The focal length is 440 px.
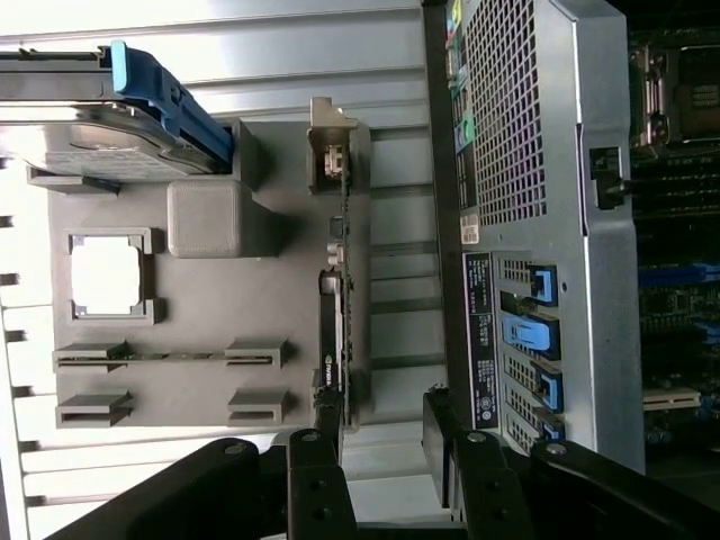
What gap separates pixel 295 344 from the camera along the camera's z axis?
306 millimetres

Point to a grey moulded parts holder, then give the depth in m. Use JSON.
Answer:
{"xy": [204, 305], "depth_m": 0.303}

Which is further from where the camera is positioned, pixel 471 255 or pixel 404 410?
pixel 404 410

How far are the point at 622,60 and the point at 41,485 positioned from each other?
42.2cm

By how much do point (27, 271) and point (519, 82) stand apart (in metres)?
0.332

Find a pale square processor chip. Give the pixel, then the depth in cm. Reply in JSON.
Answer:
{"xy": [105, 280], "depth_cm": 28.4}

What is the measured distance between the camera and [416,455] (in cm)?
31.6

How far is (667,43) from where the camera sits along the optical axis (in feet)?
0.924

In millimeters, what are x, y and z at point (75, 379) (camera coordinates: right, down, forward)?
(-195, 72, 302)

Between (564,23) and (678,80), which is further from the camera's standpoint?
(678,80)

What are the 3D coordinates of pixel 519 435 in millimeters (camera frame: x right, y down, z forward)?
(98, 98, 270)

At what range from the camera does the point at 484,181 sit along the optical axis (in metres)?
0.238

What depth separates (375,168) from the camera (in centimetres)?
30.5

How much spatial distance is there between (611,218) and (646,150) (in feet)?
0.631

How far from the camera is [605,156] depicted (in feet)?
0.458

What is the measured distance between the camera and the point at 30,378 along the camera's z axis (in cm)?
31.1

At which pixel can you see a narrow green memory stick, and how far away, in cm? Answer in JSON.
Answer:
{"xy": [170, 356], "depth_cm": 29.1}

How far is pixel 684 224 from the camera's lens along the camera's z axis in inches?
11.42

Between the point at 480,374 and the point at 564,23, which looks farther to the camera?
the point at 480,374

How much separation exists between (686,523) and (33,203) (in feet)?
1.229
